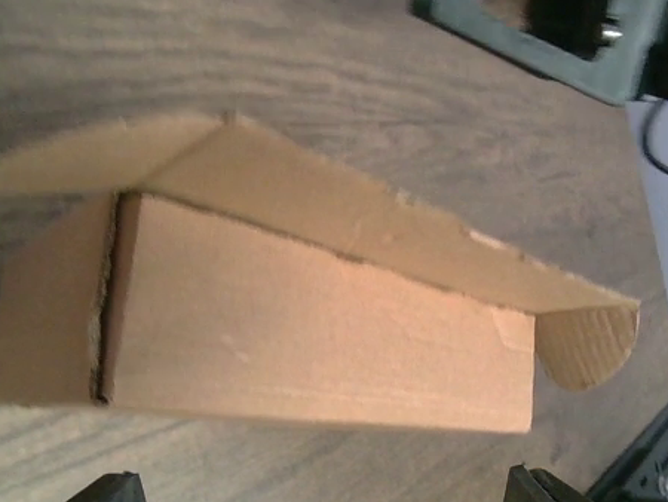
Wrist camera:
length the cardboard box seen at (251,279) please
7.9 inches
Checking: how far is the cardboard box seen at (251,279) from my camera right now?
5.9 inches
